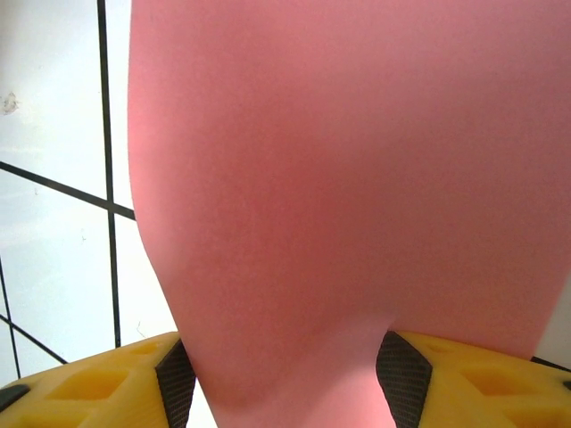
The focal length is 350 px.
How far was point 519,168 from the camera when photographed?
6.7 centimetres

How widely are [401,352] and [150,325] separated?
0.327 ft

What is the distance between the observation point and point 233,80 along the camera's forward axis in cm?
8.7

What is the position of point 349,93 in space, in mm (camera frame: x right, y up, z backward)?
(14, 27, -77)

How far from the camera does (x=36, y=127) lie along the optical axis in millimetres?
146

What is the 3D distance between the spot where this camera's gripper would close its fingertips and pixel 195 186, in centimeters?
5.1

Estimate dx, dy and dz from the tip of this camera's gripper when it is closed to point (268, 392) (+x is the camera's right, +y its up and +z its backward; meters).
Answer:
(-0.007, -0.015, -0.007)

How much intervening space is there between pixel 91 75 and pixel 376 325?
12.3 cm

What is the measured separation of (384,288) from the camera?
84 mm

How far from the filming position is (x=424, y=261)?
3.09 inches

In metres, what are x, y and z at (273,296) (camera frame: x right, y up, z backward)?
(-0.003, -0.021, -0.095)

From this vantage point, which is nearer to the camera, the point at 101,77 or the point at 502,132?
the point at 502,132

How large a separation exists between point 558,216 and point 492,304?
0.02 meters

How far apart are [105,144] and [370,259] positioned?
0.335 feet

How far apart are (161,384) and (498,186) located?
3.10 inches

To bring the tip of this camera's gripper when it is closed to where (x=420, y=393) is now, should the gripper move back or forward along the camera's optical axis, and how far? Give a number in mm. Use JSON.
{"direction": "back", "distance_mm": 20}

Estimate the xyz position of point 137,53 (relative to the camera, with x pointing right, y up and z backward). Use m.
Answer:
(-0.041, 0.046, -0.097)

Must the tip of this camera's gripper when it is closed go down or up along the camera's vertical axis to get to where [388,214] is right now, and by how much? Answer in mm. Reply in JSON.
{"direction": "up", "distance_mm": 35}

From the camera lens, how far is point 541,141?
0.06 m

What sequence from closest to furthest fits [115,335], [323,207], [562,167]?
[562,167]
[323,207]
[115,335]

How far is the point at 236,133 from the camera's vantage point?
0.294 feet

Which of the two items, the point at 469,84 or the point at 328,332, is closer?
the point at 469,84

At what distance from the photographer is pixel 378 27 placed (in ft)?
0.23

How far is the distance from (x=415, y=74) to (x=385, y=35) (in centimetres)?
1.0

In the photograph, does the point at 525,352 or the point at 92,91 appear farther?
the point at 92,91

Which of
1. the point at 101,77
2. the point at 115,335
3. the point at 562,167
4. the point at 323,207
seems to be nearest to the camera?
the point at 562,167

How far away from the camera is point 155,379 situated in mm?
69
